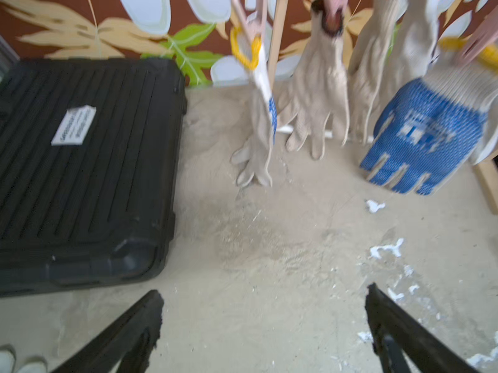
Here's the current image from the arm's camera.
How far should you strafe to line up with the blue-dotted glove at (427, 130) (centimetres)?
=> Right: 20.3 cm
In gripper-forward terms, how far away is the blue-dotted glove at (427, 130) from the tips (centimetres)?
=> 20.0 cm
